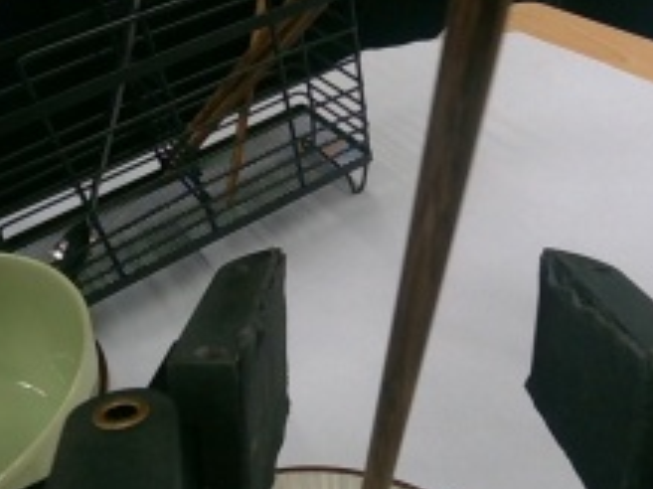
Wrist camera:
Give the depth of the spot at pixel column 299, row 448 relative to the camera. Measure in cm. Number only.
Answer:
27.3
please estimate depth for the spot at pixel column 150, row 192
Measure in cm. Number only.
Answer:
38.6
Which is closer to the camera if you compare the spot at pixel column 594, row 329 and the spot at pixel column 240, row 126?
Answer:
spot at pixel column 594, row 329
distance camera the spot at pixel column 484, row 448
Measure in cm. Number only.
Answer:
25.7
How far away does the spot at pixel column 612, row 475 sit from the point where this was shot (cm)? Number only.
Answer:
7.4
